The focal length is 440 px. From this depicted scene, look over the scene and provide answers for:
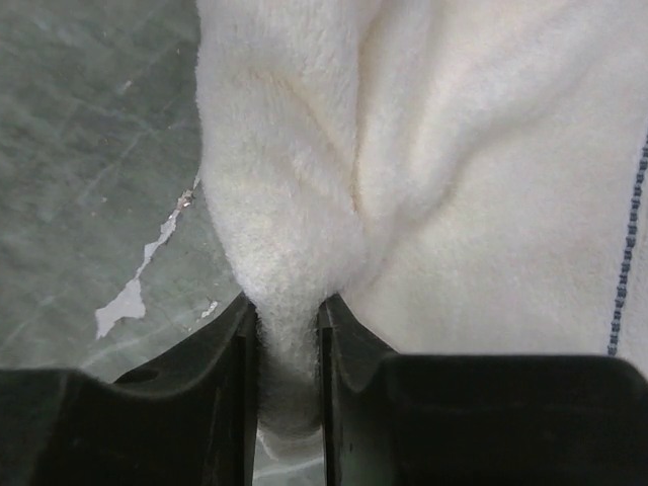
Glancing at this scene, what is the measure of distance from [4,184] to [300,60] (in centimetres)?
17.3

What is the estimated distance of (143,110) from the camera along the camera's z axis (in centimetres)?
17.9

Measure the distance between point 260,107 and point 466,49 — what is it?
6.5 cm

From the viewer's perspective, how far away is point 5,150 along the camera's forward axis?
0.655 ft

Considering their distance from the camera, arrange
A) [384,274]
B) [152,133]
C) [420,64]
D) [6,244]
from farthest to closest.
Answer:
[6,244]
[152,133]
[384,274]
[420,64]

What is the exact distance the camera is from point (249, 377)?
0.099m

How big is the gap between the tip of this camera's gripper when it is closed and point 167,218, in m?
0.073

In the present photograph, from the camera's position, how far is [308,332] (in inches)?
4.79

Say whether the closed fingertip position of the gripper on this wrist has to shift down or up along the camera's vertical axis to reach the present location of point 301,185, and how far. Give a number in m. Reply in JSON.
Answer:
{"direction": "up", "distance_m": 0.034}

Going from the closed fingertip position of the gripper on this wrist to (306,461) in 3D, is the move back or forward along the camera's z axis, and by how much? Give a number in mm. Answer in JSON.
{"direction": "forward", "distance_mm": 39}

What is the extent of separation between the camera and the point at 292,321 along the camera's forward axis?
119mm

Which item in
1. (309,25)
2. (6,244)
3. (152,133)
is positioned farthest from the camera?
(6,244)

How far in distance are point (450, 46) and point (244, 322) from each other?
101 millimetres

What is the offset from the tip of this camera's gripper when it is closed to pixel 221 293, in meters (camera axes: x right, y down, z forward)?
(-0.033, 0.003, 0.036)

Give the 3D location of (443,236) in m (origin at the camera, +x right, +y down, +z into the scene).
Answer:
(0.041, -0.002, 0.151)

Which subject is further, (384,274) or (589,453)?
(384,274)

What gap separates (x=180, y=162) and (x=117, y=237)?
0.047 m

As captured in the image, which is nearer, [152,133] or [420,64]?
[420,64]

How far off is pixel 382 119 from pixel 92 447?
0.387ft

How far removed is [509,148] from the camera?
5.42 inches

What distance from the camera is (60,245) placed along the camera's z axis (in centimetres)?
20.1

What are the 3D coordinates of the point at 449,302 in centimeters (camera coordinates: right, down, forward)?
(4.4, 2.1, 15.6)

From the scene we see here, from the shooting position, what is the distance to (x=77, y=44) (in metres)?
0.181

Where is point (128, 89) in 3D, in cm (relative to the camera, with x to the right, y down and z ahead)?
(-8.2, -6.4, 17.9)

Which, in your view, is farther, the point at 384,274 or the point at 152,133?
the point at 152,133

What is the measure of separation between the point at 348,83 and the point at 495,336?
0.319 ft

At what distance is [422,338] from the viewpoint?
6.32 inches
